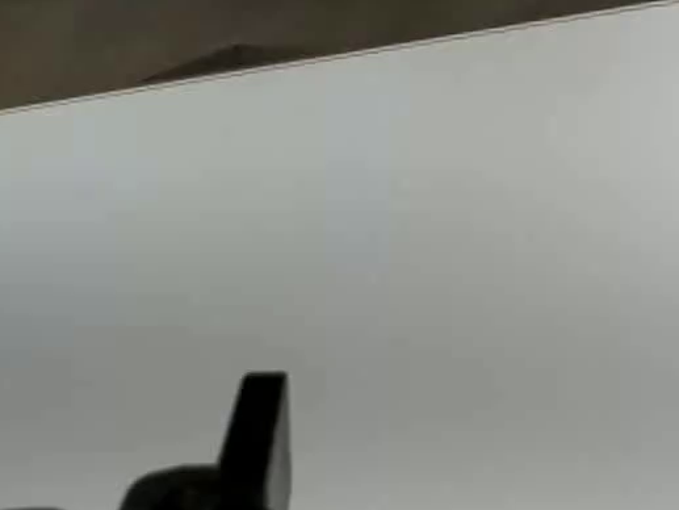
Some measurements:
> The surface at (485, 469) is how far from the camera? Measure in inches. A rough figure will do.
22
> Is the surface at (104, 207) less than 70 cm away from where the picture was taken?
yes
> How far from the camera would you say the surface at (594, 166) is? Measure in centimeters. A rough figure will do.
49
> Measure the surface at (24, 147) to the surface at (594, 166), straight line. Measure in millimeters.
300
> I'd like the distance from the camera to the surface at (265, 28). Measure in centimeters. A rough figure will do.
122
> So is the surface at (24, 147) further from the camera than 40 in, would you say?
no
